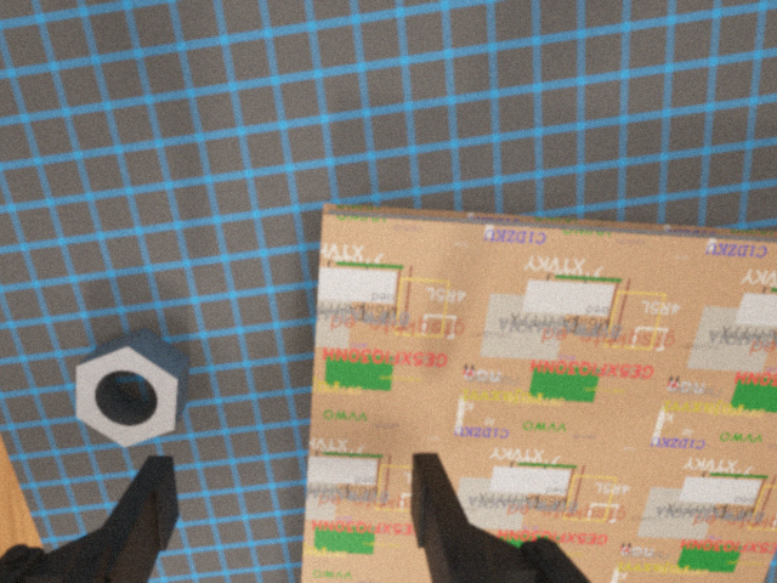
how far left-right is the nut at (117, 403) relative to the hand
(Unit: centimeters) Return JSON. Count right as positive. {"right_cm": -6.3}
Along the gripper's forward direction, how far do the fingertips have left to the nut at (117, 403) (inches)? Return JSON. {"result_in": 1.5}
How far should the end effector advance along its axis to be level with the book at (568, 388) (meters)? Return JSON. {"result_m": 0.022}
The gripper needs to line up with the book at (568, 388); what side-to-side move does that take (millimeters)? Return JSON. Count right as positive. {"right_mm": 85}
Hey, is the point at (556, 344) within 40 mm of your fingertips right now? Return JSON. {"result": false}
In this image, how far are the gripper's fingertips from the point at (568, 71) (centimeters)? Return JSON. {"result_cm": 14.5}
